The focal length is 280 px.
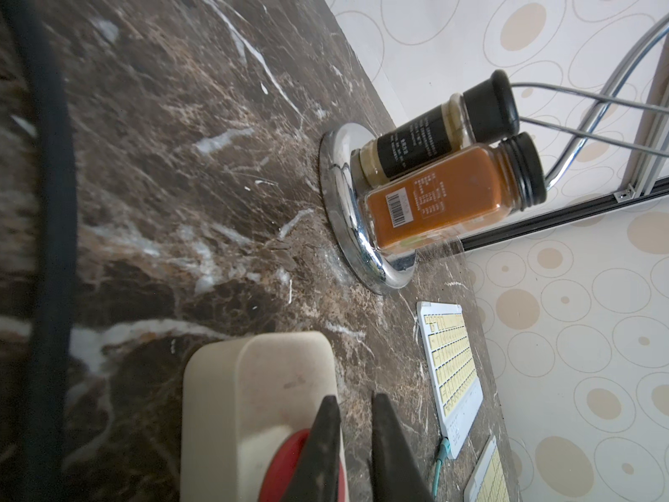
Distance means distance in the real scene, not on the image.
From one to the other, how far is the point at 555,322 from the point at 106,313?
2.921 feet

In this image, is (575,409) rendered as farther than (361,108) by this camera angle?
Yes

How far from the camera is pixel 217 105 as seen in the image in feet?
0.47

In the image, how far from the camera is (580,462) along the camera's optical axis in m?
0.58

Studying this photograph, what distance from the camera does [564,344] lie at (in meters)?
0.66

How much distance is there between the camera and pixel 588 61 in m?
0.42

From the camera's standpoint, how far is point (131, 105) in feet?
0.35

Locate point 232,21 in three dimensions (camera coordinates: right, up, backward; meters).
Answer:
(-0.060, 0.128, -0.171)

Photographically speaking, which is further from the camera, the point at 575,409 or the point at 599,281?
the point at 599,281

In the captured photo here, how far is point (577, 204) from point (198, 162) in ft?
3.09

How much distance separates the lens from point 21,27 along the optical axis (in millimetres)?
82

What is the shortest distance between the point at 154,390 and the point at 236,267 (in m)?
0.05

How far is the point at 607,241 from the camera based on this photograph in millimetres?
680

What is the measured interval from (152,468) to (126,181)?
0.08 m

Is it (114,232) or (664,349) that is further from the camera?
(664,349)

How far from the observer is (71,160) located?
0.273 ft

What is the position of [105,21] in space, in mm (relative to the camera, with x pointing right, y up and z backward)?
(-83, 78, -108)
